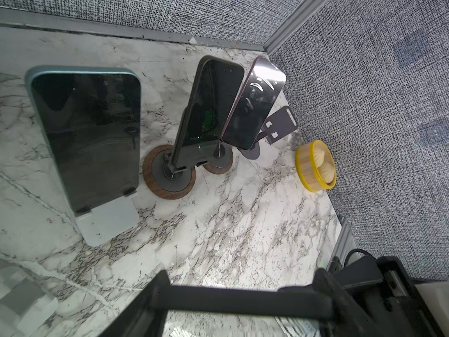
the dark bar near (307, 304) depth (from camera) (mm)	67
larger of pair the dark bar near (307, 304) and the dark phone near (219, 74)	dark phone
larger camera distance the white stand near (110, 219) or the dark phone near (219, 74)	white stand
